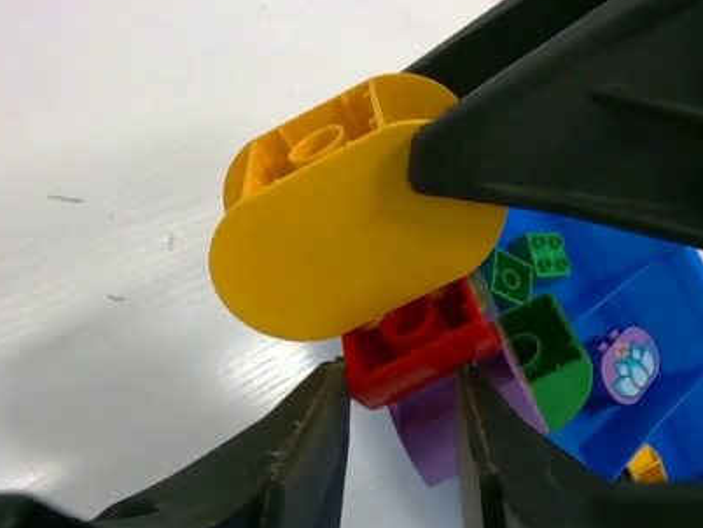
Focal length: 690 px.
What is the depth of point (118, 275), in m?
0.32
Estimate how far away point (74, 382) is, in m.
0.29
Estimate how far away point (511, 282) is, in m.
0.43
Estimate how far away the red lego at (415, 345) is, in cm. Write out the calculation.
Physical size ~ 1.8 cm
Edge pixels: (397, 308), (433, 382)
Apparent size = sqrt((433 - 397)**2 + (382 - 308)**2) = 82 px
Depth = focal length * physical size / apparent size = 690 * 1.8 / 82 = 15.1 cm
